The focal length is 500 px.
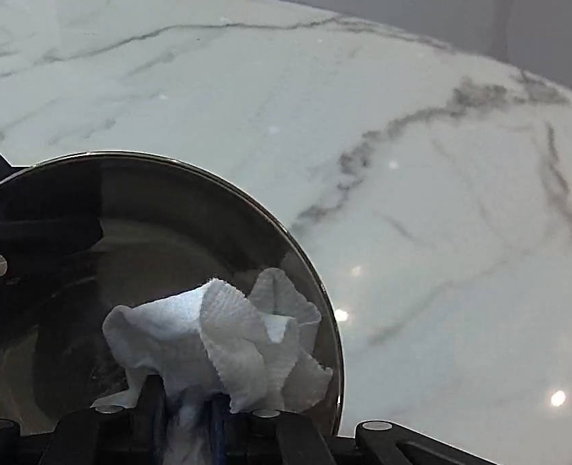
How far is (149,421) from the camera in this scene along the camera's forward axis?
98mm

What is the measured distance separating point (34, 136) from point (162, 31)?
163mm

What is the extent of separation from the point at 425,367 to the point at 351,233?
3.30 inches

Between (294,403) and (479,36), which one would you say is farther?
(479,36)

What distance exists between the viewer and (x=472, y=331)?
0.241m

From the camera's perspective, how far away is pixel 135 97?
0.340 m

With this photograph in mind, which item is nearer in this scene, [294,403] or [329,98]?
[294,403]

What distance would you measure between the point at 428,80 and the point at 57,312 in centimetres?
34.6

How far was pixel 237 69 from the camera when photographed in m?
0.373

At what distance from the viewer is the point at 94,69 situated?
36.3 centimetres

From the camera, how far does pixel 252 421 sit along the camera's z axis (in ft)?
0.335

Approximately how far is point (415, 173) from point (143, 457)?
26.3 centimetres

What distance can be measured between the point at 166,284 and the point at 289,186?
15.6cm

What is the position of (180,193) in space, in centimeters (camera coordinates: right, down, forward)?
(-2.9, -1.1, 14.0)

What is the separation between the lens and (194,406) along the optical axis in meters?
0.113

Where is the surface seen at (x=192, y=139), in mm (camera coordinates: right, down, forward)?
(-57, -59, 314)

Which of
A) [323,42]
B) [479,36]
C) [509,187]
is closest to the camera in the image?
[509,187]

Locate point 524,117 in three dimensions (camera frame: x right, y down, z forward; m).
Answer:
(0.198, -0.094, 0.378)

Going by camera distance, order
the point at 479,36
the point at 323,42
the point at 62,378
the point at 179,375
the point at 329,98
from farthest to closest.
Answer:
the point at 479,36 > the point at 323,42 > the point at 329,98 > the point at 62,378 > the point at 179,375

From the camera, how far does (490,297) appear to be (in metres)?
0.256

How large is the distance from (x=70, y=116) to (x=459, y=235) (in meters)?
0.262

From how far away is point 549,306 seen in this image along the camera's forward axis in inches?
10.11
